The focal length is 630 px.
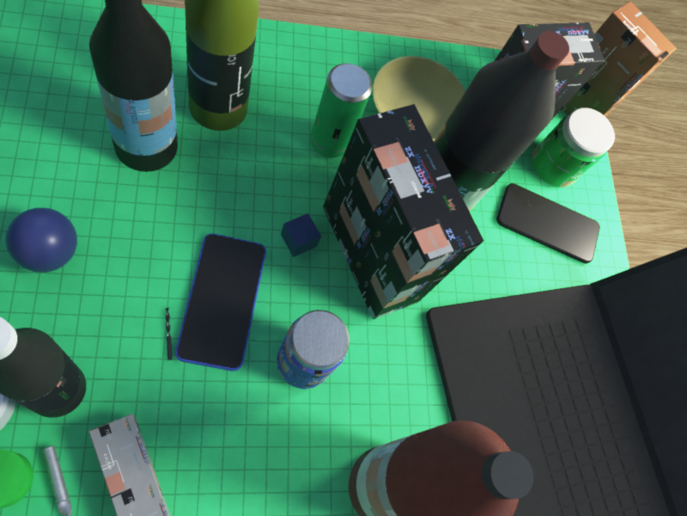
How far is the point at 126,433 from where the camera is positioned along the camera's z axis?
0.632 metres

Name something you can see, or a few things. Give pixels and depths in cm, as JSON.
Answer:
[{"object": "bowl", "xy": [418, 89], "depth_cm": 89.8}, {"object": "bottle", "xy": [501, 116], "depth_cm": 60.9}, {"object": "jar", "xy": [313, 349], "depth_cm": 62.0}]

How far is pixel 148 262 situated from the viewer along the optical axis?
0.736 meters

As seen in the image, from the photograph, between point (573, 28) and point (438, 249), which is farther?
point (573, 28)

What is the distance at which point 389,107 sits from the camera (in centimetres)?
87.9

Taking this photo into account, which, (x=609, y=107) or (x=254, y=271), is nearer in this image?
(x=254, y=271)

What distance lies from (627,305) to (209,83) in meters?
0.577

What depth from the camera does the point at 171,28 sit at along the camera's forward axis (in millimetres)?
857

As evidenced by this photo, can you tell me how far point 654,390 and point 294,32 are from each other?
26.25 inches

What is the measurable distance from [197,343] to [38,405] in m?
0.177

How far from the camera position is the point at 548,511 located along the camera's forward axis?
71.6cm

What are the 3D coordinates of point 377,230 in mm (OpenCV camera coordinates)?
(36, -29, 666)

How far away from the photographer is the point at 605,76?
2.803 ft

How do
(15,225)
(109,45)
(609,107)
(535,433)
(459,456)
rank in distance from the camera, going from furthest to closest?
(609,107), (535,433), (15,225), (109,45), (459,456)

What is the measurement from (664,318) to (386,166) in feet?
1.347

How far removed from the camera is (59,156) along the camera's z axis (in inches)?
29.93

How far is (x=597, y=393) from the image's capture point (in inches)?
30.70

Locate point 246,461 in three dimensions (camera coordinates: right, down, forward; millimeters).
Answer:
(-104, 218, 681)
